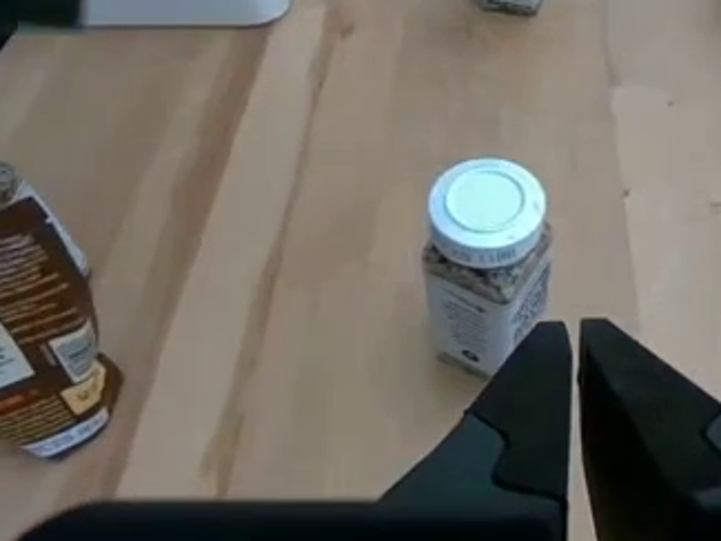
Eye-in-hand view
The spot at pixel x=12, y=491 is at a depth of 34.6 centimetres.
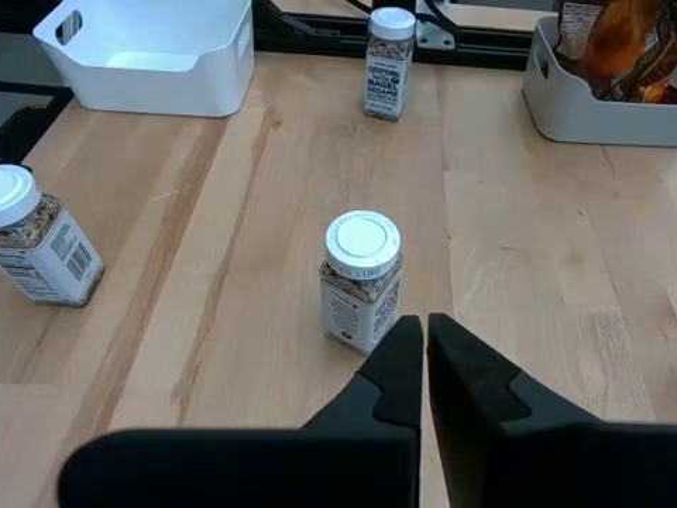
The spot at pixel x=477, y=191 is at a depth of 44.5 centimetres.
